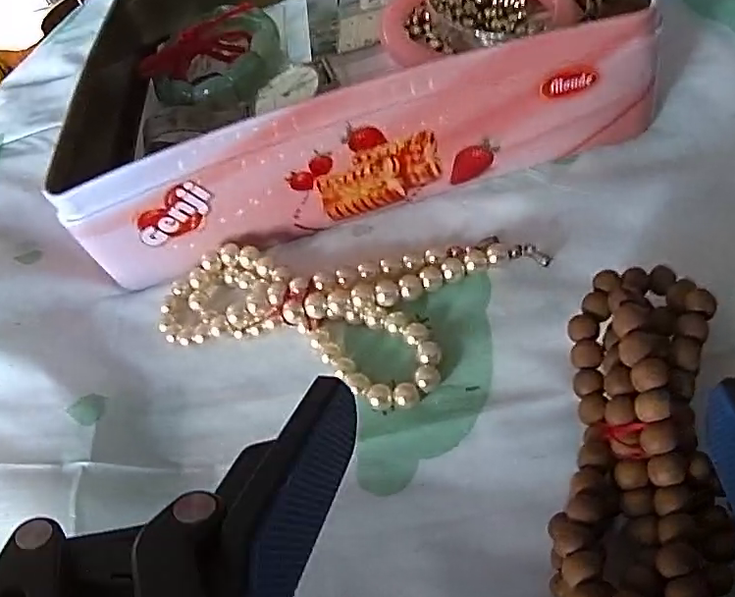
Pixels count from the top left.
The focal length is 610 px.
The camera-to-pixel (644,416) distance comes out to 10.9 cm.
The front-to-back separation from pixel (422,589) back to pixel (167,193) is 4.5 cm.
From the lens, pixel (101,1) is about 33.2 cm away.
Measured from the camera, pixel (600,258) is 15.8 cm away.
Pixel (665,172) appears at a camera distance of 16.5 cm.
